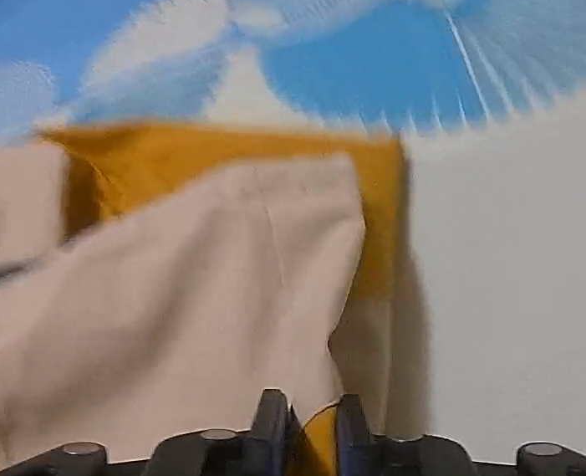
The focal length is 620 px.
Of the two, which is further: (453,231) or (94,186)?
(94,186)

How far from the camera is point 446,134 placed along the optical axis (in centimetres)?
31.9

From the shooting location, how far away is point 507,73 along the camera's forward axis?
339 millimetres

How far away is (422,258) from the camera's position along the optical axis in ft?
0.88

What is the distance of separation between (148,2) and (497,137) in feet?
1.34

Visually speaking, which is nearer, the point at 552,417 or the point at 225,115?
the point at 552,417

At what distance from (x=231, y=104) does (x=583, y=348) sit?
0.27 metres

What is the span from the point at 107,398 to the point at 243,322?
1.77 inches

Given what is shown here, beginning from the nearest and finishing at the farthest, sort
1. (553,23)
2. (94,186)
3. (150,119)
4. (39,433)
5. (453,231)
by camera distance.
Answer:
1. (39,433)
2. (453,231)
3. (94,186)
4. (553,23)
5. (150,119)

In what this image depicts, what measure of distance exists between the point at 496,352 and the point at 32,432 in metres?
0.17

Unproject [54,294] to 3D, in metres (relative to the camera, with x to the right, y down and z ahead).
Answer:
(-0.072, 0.017, 0.179)

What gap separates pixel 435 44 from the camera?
37.9cm

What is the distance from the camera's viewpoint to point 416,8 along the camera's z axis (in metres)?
0.42

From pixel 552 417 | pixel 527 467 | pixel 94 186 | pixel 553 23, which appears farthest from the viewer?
pixel 553 23

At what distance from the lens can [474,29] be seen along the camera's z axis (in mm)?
379

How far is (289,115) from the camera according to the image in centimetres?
37.0

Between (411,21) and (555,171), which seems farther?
(411,21)

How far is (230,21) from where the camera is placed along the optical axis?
19.15 inches

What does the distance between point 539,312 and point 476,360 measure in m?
0.03

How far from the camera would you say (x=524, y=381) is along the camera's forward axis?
217mm

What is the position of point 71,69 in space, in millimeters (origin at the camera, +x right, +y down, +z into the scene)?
(-200, -152, 527)

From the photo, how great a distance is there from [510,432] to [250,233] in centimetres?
11.5

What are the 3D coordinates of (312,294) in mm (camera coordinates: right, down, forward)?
(5, 16, 174)
